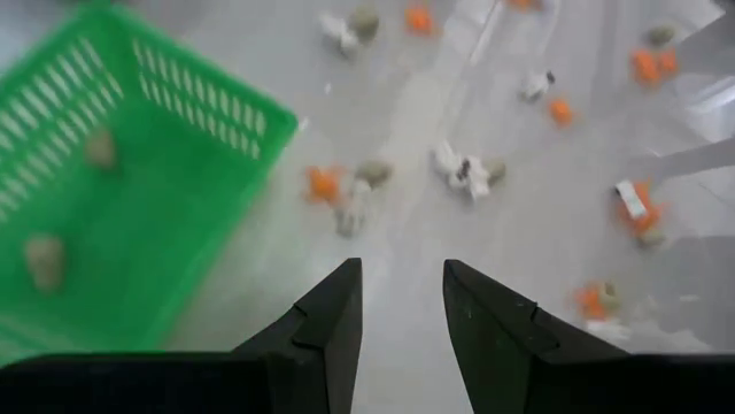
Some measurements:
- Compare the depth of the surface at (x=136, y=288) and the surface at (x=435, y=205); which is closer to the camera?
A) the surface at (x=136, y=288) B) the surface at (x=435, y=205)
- A
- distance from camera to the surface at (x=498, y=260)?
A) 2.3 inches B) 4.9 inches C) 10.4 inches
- C
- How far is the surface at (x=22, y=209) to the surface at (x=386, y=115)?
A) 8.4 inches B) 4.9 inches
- A
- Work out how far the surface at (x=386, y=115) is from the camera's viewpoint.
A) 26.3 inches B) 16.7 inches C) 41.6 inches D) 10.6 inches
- D
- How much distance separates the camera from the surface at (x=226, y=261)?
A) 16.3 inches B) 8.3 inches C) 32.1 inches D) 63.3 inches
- B
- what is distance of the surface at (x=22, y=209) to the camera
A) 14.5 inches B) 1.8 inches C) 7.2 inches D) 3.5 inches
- C
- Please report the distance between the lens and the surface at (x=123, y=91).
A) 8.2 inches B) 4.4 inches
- A
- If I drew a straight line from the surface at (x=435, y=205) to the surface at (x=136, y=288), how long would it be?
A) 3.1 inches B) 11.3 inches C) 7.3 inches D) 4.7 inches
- C
